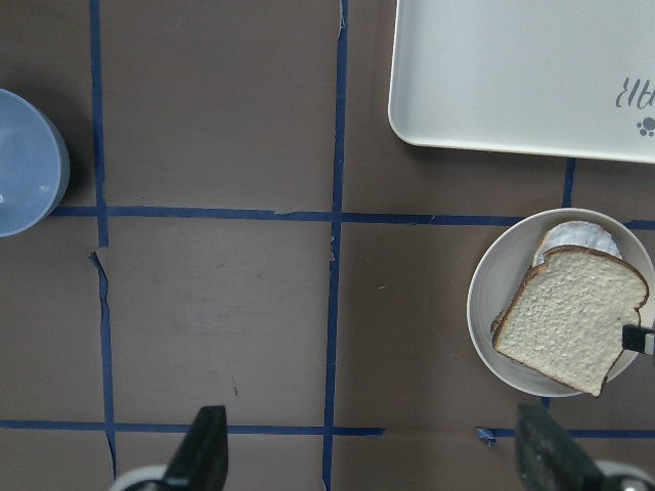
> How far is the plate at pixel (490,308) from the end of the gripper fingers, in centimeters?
38.0 centimeters from the fingertips.
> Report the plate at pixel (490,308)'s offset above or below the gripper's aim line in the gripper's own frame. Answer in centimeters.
Go 4.6 centimeters down.
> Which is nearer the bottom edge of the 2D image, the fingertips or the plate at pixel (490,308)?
The fingertips are closer to the bottom edge than the plate at pixel (490,308).
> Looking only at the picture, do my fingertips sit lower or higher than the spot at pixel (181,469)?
The fingertips are higher in the picture.
